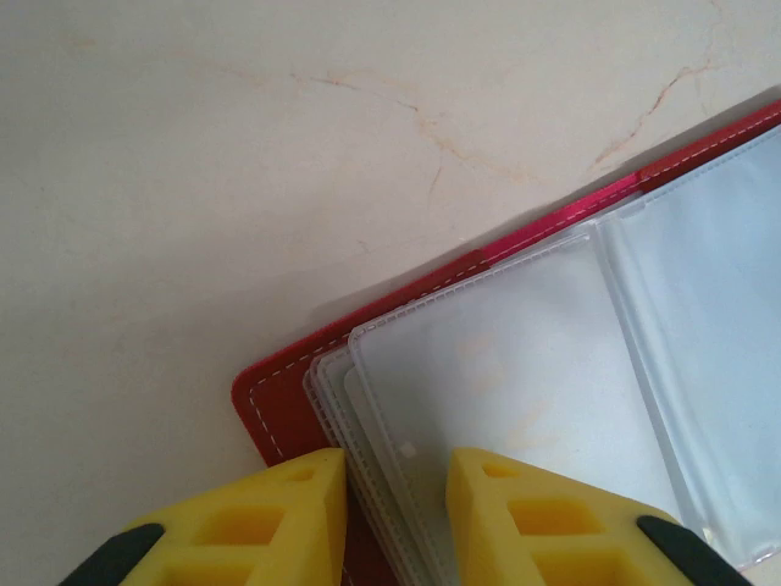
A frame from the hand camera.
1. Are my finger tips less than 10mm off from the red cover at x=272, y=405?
No
